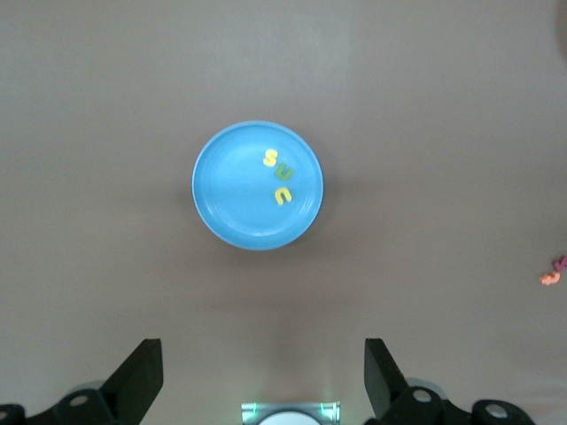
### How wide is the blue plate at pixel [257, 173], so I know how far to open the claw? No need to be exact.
8 inches.

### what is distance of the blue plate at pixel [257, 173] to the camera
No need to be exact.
21 inches.

